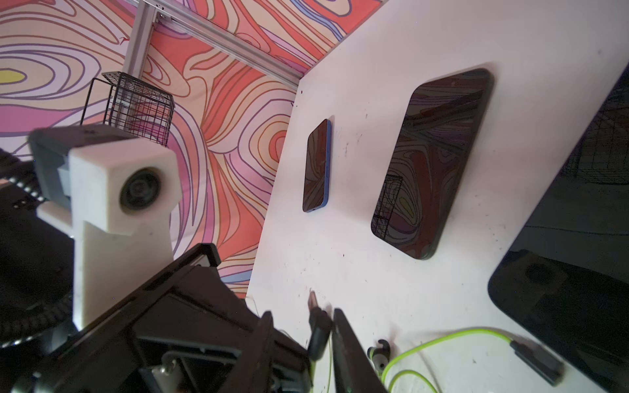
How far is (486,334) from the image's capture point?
0.140 m

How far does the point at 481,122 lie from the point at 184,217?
616 millimetres

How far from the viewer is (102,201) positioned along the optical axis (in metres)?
0.085

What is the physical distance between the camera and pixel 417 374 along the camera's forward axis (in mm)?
169

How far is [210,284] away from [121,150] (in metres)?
0.077

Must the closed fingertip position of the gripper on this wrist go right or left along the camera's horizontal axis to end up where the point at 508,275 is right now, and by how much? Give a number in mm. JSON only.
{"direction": "right", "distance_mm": 124}

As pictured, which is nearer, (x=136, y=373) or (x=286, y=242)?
(x=136, y=373)

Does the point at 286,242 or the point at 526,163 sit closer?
the point at 526,163

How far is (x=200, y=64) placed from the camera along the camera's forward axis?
1.850ft

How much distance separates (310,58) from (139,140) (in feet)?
1.852

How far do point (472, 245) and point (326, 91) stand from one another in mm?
371

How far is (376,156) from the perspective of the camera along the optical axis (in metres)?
0.268

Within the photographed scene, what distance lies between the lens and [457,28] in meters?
0.210

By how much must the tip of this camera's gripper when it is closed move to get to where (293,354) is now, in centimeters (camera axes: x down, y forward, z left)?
(1.6, 0.4, 0.5)

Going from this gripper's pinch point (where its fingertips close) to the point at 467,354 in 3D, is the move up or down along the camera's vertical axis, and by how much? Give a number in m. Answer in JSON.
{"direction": "down", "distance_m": 0.047}

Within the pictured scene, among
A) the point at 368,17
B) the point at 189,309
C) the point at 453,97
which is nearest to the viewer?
the point at 189,309

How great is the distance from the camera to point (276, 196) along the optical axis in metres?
0.571

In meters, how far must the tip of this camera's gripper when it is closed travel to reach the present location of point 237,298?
0.045

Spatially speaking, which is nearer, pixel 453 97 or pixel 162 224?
pixel 162 224

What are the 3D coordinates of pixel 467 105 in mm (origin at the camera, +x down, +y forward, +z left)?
(-68, 178, -133)

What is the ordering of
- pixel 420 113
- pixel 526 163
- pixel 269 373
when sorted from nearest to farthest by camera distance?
1. pixel 269 373
2. pixel 526 163
3. pixel 420 113

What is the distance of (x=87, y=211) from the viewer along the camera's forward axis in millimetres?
88

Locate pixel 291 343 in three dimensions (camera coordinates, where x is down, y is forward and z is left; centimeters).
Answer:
(6.4, 10.2, 0.6)

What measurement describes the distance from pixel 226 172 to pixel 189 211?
13.5 cm

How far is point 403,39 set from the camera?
0.901 ft

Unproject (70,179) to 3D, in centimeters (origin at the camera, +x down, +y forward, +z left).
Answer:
(-0.6, 8.7, 9.2)

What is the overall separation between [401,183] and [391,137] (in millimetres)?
63
